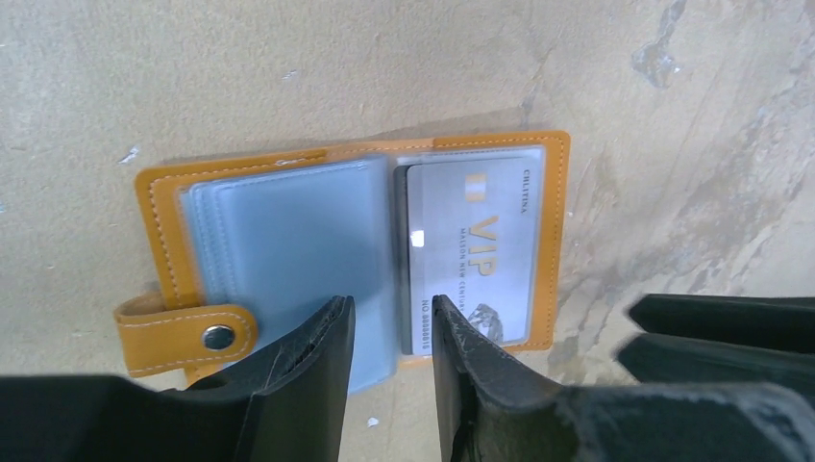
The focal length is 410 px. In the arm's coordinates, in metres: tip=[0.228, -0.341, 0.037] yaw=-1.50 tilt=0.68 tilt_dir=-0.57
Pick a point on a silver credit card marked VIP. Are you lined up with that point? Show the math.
Silver credit card marked VIP: at (474, 197)
Going straight down, the gripper lands at: (378, 289)
Offset right in the picture ≈ 0.040 m
Offset up in the picture ≈ 0.033 m
Picture right, in the arm's axes = (cos(yaw), sin(yaw)) = (cos(-1.50), sin(-1.50)) = (0.071, -0.997)
Picture up, in the arm's axes = (-sin(yaw), cos(yaw)) = (0.997, 0.071)
Move = offset right × picture right + offset up × picture up = 0.040 × (0.071, -0.997) + 0.033 × (0.997, 0.071) = (0.036, -0.038) m
New position = tip + move = (0.228, -0.341) + (0.036, -0.038) = (0.264, -0.379) m
Length of the move = √(0.036² + (-0.038)²) = 0.052 m
Lined up (within 0.02 m)? 0.052 ≥ 0.02, so no
